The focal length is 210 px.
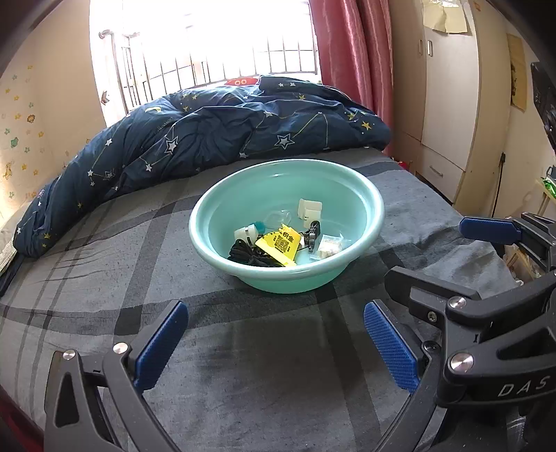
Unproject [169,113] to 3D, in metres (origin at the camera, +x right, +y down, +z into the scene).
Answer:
(-0.372, -0.454, 0.595)

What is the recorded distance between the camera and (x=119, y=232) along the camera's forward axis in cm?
45.4

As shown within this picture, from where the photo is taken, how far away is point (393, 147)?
1.210 meters

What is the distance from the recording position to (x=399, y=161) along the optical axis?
117.5cm

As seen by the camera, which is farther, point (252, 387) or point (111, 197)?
point (111, 197)

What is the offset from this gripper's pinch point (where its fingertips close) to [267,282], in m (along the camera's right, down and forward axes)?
(-0.008, 0.014, 0.114)

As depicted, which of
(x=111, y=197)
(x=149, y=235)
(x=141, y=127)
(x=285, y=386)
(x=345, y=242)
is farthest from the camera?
(x=111, y=197)

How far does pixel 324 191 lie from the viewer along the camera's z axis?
37.0cm

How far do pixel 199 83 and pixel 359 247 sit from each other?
190.0 centimetres

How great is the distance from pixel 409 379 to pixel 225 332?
22.8cm

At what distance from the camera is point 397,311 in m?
0.231

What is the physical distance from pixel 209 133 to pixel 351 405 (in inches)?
27.44

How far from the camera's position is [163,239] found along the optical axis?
401mm

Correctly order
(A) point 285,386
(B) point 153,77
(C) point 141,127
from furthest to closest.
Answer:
(B) point 153,77
(C) point 141,127
(A) point 285,386

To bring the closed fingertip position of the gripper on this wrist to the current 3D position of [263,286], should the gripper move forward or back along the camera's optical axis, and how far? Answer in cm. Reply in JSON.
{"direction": "forward", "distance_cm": 12.8}

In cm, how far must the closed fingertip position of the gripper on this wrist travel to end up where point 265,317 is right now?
14.1

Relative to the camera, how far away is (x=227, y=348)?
229 mm

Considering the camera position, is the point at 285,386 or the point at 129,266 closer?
the point at 285,386

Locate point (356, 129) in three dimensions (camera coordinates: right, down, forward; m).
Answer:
(0.255, -0.344, 0.564)

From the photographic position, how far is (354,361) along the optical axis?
199mm

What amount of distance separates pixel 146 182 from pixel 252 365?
0.638 metres

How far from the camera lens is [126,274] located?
342mm

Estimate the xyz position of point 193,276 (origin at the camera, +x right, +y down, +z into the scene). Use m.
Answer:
(-0.128, 0.057, 0.319)

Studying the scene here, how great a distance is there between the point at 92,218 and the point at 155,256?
1.537 feet

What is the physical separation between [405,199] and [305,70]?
1.711 m

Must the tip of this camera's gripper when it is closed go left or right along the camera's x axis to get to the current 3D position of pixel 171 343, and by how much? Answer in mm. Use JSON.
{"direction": "left", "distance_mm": 49}

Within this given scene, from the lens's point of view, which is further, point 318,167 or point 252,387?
point 318,167
